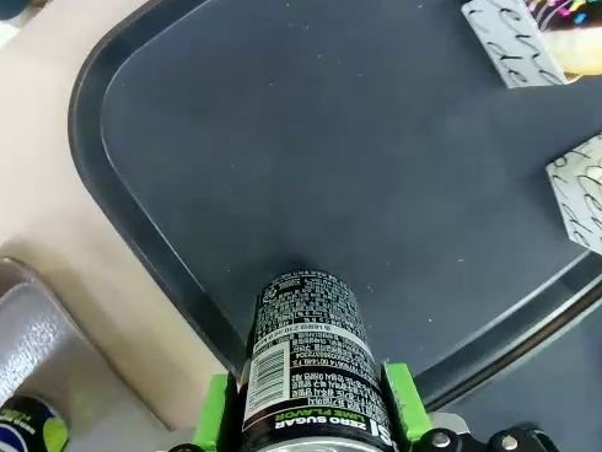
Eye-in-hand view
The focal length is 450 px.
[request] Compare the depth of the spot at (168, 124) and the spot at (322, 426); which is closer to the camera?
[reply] The spot at (322, 426)
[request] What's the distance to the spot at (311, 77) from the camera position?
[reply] Approximately 0.212 meters
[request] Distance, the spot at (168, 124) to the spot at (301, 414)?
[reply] Approximately 0.157 meters
